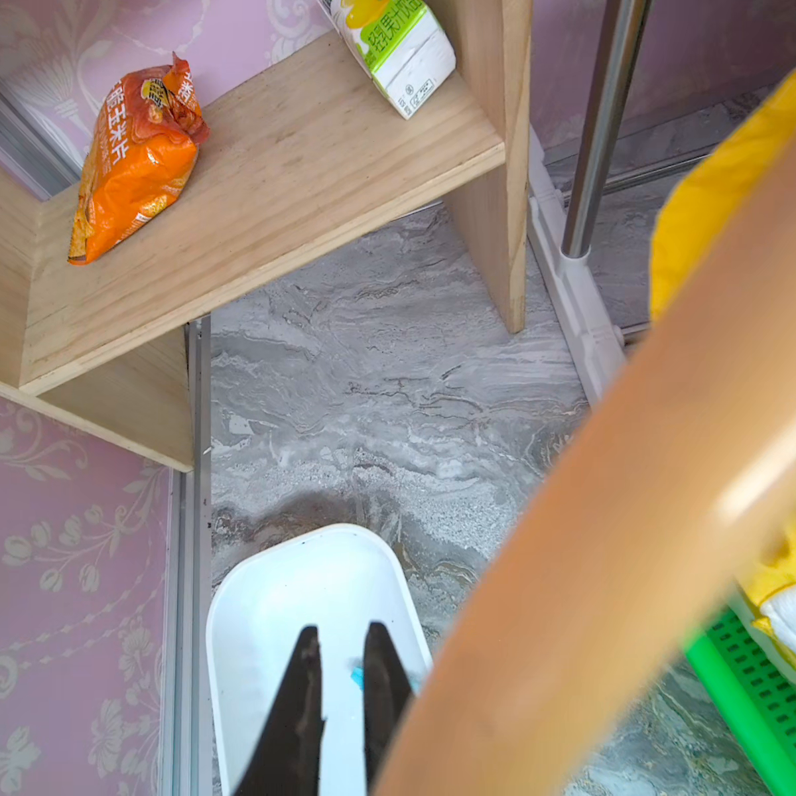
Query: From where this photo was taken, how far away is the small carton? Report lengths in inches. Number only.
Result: 10.3
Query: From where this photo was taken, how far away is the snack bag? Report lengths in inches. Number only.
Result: 11.9
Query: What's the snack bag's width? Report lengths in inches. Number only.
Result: 3.0
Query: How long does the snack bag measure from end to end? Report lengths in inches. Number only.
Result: 6.5
